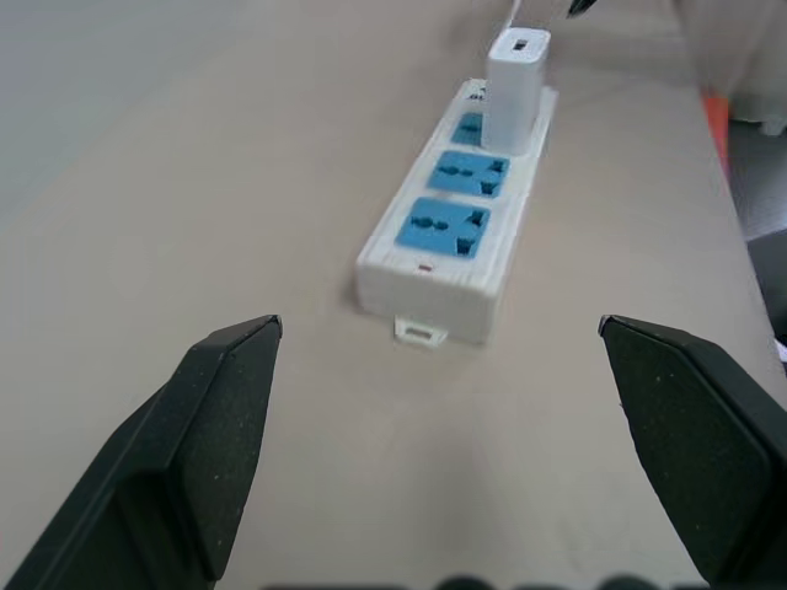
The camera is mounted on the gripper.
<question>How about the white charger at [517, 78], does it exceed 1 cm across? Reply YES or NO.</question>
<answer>YES</answer>
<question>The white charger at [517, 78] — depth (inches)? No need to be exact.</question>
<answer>8 in</answer>
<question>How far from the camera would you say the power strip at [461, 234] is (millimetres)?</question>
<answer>193 mm</answer>
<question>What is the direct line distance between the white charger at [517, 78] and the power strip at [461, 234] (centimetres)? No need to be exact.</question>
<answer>7 cm</answer>
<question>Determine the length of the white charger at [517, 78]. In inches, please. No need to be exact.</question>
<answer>2 in</answer>
